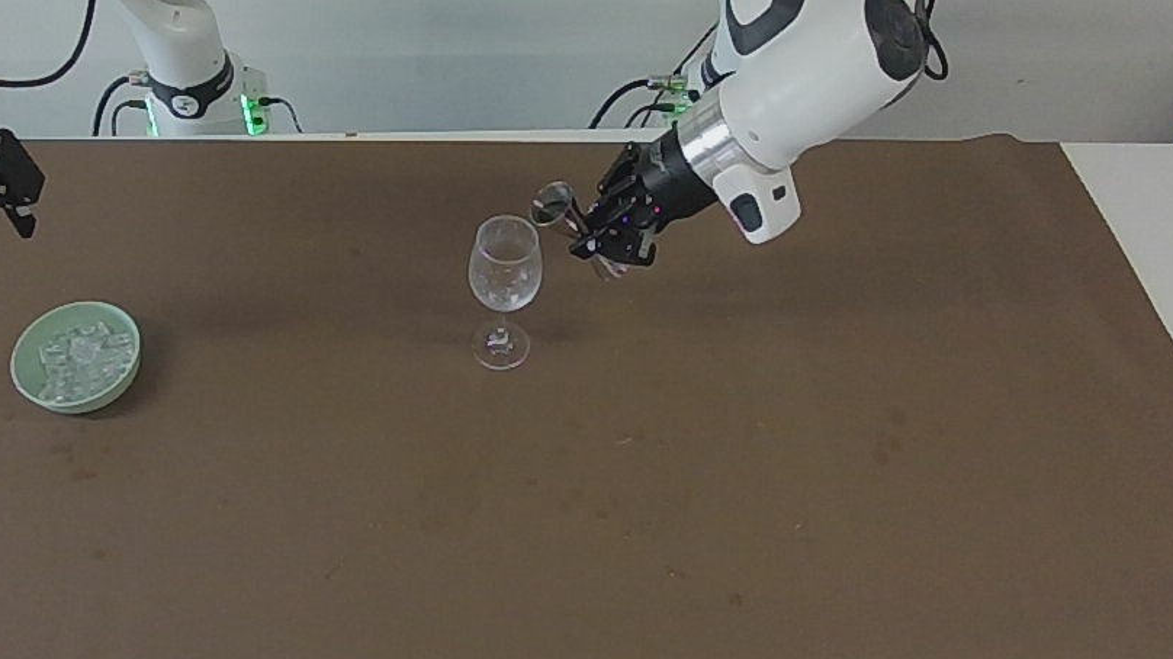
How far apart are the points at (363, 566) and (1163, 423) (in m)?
0.911
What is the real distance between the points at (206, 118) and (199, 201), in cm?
19.6
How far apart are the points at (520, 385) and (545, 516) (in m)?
0.159
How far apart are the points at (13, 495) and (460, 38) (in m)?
1.282
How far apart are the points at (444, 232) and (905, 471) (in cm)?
60.3
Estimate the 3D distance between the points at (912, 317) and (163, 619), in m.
0.909
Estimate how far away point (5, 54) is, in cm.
183.3
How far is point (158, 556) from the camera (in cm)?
89.3
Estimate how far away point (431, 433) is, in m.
0.980
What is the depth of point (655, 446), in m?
0.976
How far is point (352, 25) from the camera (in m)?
1.823
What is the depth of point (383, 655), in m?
0.841
